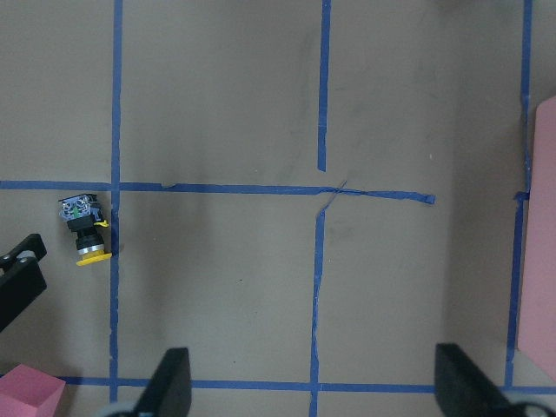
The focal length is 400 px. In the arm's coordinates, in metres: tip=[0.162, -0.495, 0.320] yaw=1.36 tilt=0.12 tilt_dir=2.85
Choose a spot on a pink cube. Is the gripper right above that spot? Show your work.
Pink cube: at (29, 393)
Spot straight below the gripper: (290, 262)
Gap right in the image ≈ -0.294 m
Gap up in the image ≈ -0.137 m
Image right, in the arm's axes = (cos(yaw), sin(yaw)) = (cos(1.36), sin(1.36)) = (0.209, 0.978)
Image up, in the arm's axes = (-sin(yaw), cos(yaw)) = (-0.978, 0.209)
Move = gap right × image right + gap up × image up = -0.294 × (0.209, 0.978) + (-0.137) × (-0.978, 0.209) = (0.073, -0.316) m
Target = tip + move = (0.162, -0.495) + (0.073, -0.316) = (0.235, -0.811) m
Length of the move = √(0.073² + (-0.316)²) = 0.324 m
Lined up (within 0.02 m)? 0.324 ≥ 0.02, so no
